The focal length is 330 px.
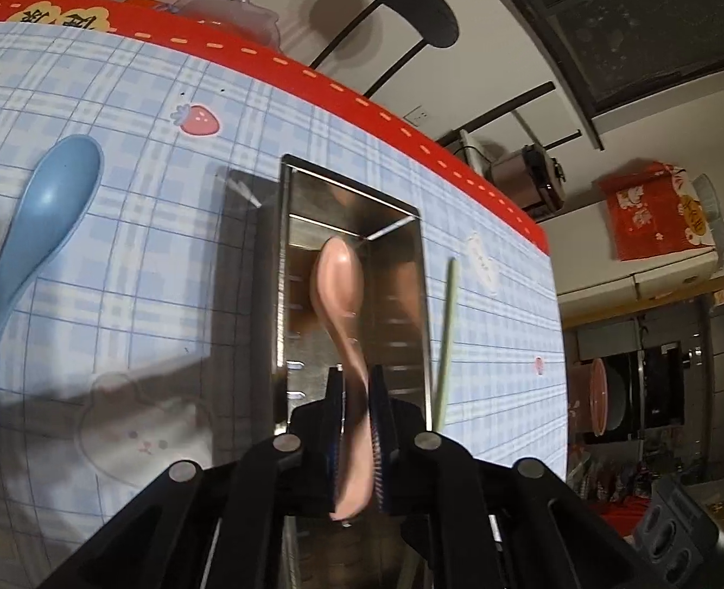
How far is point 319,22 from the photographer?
2.408 feet

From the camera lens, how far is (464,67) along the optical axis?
2.985 feet

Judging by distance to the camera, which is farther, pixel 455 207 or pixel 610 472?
pixel 610 472

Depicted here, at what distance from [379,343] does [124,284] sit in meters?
0.15

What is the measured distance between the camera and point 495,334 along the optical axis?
321 mm

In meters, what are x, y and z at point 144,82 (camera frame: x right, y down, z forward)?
(-0.128, -0.127, 0.137)

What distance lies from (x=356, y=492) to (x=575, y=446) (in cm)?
329.9

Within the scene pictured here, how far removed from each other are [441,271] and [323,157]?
135 mm

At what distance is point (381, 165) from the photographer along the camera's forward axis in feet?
0.85

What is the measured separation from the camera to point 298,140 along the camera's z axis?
0.21m

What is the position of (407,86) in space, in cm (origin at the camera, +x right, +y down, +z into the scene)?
(16.6, -73.8, 101.6)

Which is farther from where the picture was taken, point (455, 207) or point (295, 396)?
point (455, 207)

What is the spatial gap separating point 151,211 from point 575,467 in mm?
2879

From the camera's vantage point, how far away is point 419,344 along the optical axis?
18.3 centimetres

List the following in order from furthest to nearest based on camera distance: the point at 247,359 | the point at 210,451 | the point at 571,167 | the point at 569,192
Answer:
the point at 569,192
the point at 571,167
the point at 247,359
the point at 210,451

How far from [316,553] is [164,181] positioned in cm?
21.7

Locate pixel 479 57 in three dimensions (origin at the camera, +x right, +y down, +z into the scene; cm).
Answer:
(39.4, -78.3, 85.7)

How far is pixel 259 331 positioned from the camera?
153 mm

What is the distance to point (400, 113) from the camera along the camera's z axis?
1.16 meters

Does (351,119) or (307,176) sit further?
(351,119)

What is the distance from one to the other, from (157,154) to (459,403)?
0.27 m

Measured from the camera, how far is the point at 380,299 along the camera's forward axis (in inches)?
8.24

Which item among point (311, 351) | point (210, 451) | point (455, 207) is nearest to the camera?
point (210, 451)
